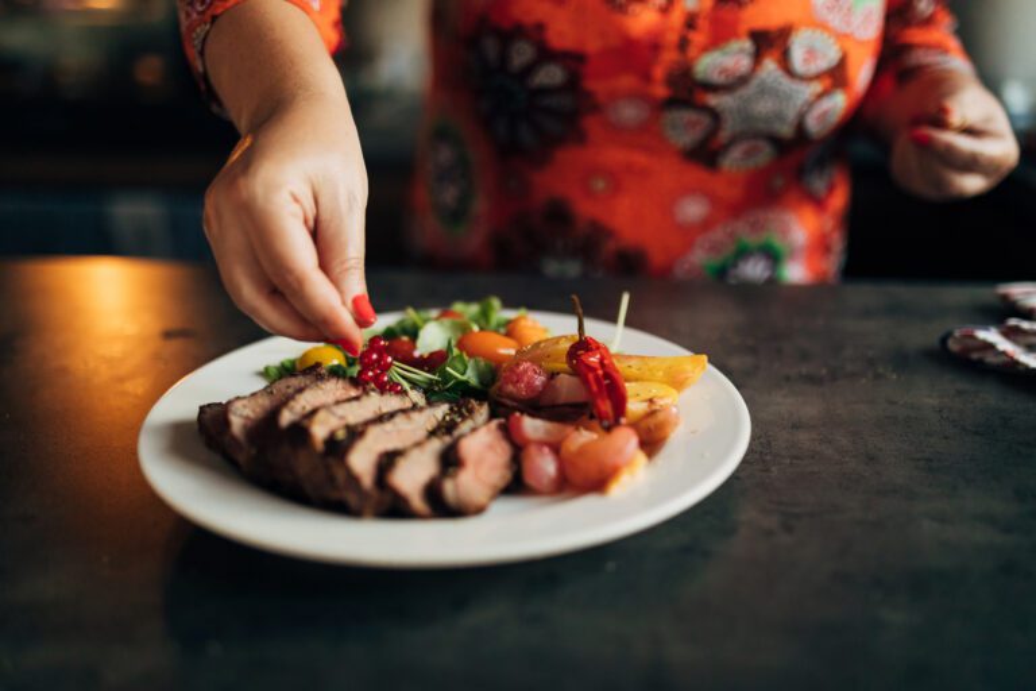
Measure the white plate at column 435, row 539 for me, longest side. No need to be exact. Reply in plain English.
Somewhere around 25 cm.

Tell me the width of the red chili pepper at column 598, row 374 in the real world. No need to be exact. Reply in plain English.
About 2 cm across.

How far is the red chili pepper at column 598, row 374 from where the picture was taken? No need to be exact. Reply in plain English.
Maybe 67 cm.

